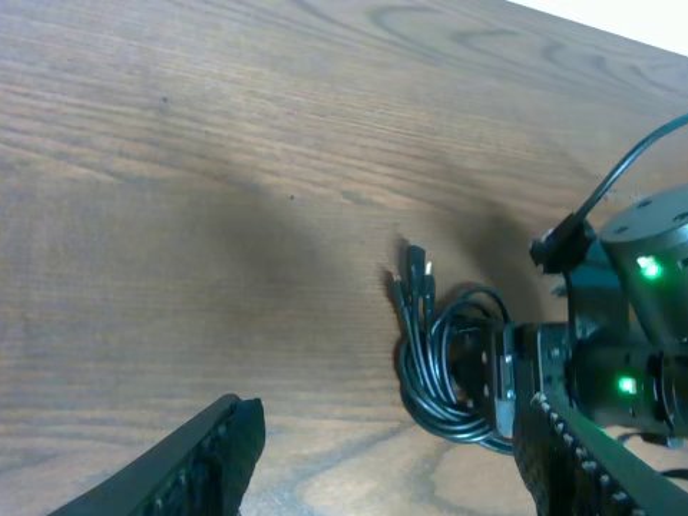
distance camera to the spot at pixel 529,225: 45.1 centimetres
camera range to the spot at pixel 288,311: 34.8 centimetres
depth to the spot at pixel 9,121: 35.3 centimetres
lens-to-spot at pixel 83,439 distance: 28.4 centimetres
